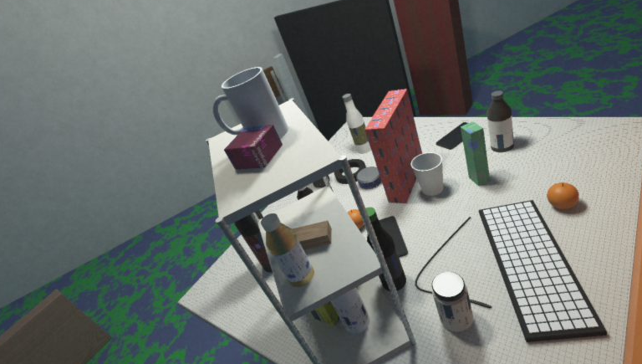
Operator: Looking at this photo, is the bottle @ <287, 251> or point <511, 281> farther from where the picture was taken?
Robot: Point <511, 281>.
Operator: Judging from the image, how far is the bottle @ <287, 251> from the box @ <394, 145>? I need it in millimetres.
Robot: 529mm.
Operator: Which is closest to the camera between the box @ <394, 145> and the jar @ <452, 301>?
Robot: The jar.
Operator: how far away is point <393, 235> from the camera in this shot
I need it in millimetres.
Robot: 1015mm.
Operator: What's the z-distance of point <318, 208> from the camera? I need it in millimetres.
Robot: 827mm.
Operator: How far is point <369, 186> from me, looking through this camera? I need it in millimetres.
Robot: 1211mm.
Operator: How far does the jar @ <452, 301> sit from point <318, 208>? I need it in millimetres.
Robot: 326mm.
Operator: Camera-wise, point <162, 313> or point <269, 271>, which is closer?
Robot: Point <269, 271>.
